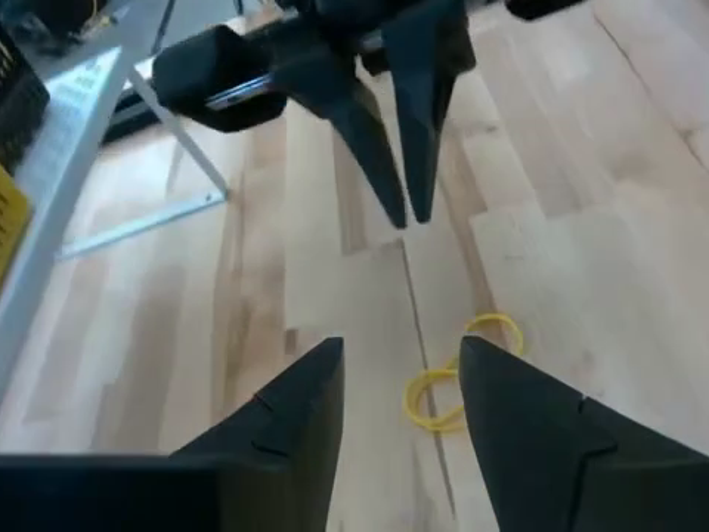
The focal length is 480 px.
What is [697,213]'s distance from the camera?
0.249 metres

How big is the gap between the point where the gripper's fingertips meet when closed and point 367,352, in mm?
171

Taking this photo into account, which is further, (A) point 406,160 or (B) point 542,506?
(A) point 406,160

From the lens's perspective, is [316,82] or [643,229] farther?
[643,229]

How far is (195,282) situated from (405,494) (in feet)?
0.746

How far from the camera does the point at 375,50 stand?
20.7 centimetres

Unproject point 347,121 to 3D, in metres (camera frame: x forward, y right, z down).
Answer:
(0.198, -0.003, -0.059)

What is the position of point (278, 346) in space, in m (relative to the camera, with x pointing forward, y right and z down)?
(0.305, -0.048, 0.051)

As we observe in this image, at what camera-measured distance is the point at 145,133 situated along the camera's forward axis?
54.9 centimetres

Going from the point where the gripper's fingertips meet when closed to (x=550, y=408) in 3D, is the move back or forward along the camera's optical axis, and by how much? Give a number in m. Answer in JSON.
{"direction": "back", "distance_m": 0.039}

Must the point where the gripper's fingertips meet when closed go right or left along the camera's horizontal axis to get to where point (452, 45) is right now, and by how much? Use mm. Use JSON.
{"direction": "right", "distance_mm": 27}

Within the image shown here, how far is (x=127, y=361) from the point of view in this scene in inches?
13.77

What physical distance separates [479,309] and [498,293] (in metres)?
0.014

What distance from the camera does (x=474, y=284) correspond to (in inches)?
10.90

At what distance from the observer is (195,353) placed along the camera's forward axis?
1.076 ft

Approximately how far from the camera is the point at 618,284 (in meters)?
0.244

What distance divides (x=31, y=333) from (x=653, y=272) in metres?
0.469

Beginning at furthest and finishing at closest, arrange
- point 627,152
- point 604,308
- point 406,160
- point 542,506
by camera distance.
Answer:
point 627,152, point 604,308, point 406,160, point 542,506

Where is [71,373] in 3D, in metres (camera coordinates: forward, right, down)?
(0.366, -0.217, 0.082)

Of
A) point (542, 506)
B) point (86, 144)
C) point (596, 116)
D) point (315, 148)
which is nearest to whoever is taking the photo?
point (542, 506)

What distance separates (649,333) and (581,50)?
0.767 ft

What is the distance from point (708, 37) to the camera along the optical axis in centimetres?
31.4

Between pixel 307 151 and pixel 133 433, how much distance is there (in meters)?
0.253

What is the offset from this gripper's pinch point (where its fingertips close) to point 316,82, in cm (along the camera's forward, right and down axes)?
(8.5, -2.7, -9.4)

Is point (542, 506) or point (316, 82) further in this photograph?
point (316, 82)

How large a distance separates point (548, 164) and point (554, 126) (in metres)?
0.035

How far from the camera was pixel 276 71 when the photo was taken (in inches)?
7.67
